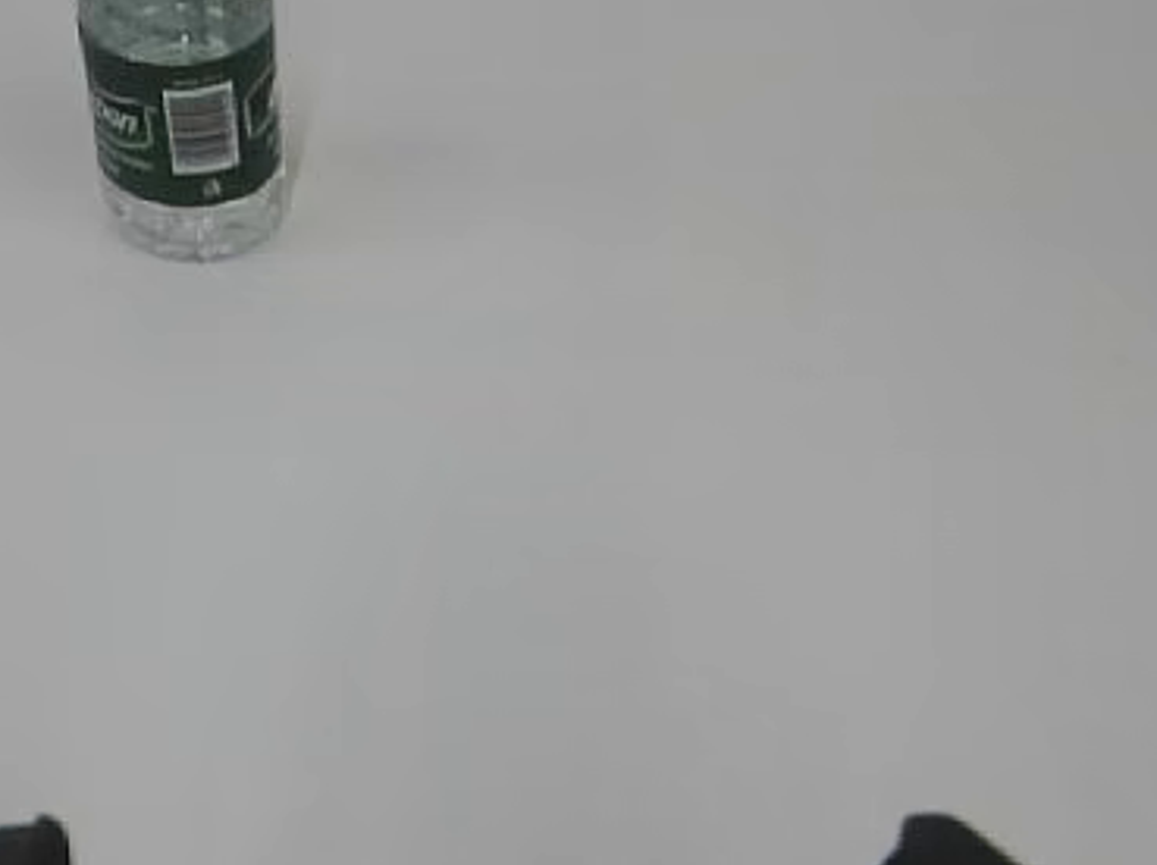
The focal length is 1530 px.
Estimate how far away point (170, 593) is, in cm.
39.2
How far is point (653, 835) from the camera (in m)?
0.357
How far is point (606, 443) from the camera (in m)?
0.432
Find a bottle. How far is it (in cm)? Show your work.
Location: (180, 67)
Endpoints: (82, 63), (278, 41)
Span in pixels = sqrt((278 - 82)^2 + (63 - 41)^2) = 197 px
Physical span: about 5.4 cm
Depth = focal length * physical span / span in pixels = 1530 * 5.4 / 197 = 41.9 cm
